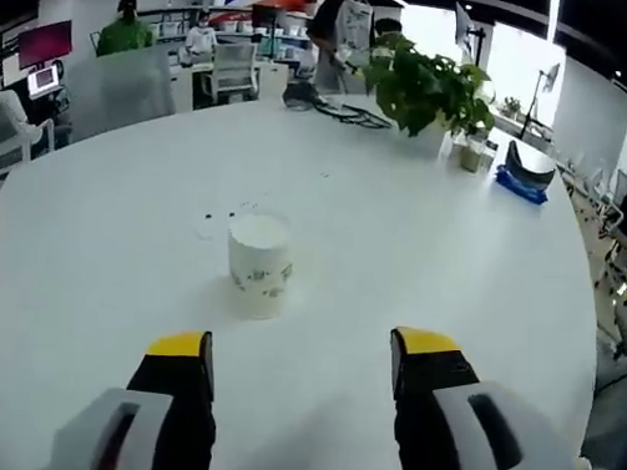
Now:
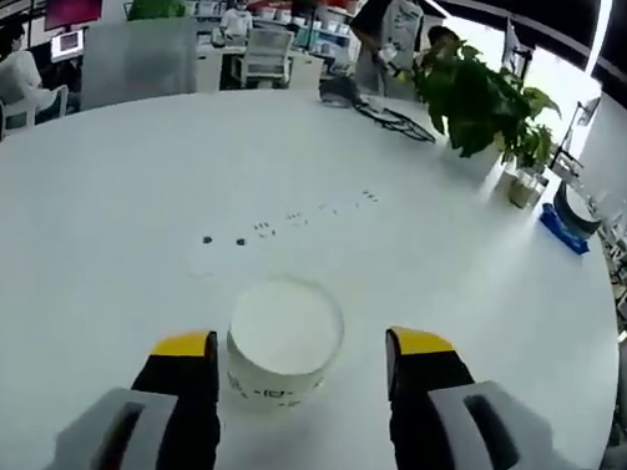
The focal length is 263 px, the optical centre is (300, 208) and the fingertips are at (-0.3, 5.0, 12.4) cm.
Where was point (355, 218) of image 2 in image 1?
[326, 206]
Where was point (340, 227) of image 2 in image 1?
[314, 215]
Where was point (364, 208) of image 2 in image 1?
[333, 196]
